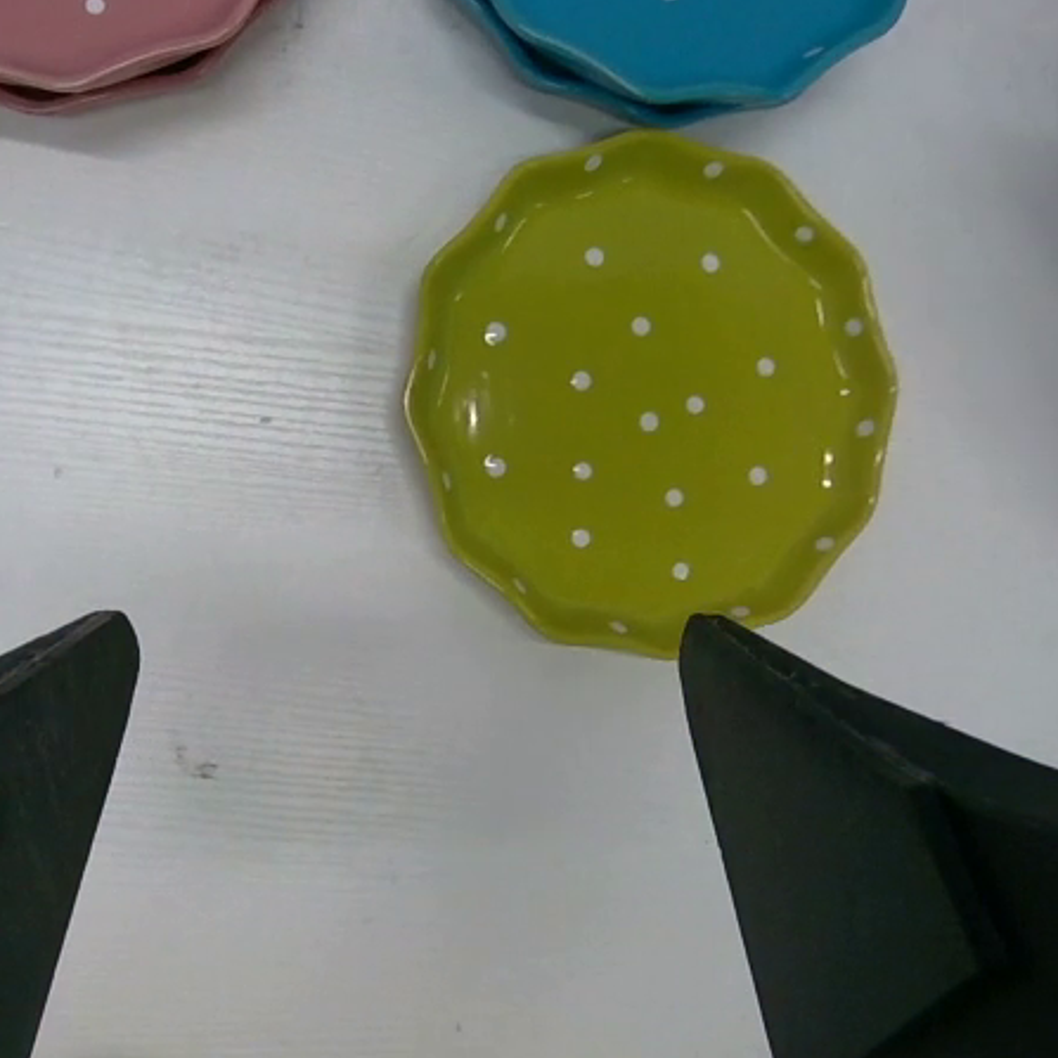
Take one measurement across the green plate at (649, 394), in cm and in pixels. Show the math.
Physical size ≈ 18.5 cm
Opposite edges: (427, 463), (877, 323)
Size in pixels = √((877 − 427)² + (463 − 323)²) = 471 px
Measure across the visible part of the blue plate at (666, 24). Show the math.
Physical size ≈ 14.1 cm
Opposite edges: (505, 24), (891, 24)
Size in pixels = 891 − 505 = 386 px
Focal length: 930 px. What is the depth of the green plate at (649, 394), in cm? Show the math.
Depth = focal length × physical size ÷ size in pixels = 930 × 18.5 ÷ 471 = 36.5 cm
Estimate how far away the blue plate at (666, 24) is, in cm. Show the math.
Depth = focal length × physical size ÷ size in pixels = 930 × 14.1 ÷ 386 = 34.0 cm
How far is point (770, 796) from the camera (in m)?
0.11
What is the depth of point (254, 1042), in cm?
34.3
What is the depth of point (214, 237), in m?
0.33
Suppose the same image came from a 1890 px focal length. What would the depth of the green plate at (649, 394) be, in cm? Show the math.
Depth = focal length × physical size ÷ size in pixels = 1890 × 18.5 ÷ 471 = 74.2 cm
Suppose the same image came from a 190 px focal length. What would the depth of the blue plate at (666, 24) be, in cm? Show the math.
Depth = focal length × physical size ÷ size in pixels = 190 × 14.1 ÷ 386 = 6.9 cm
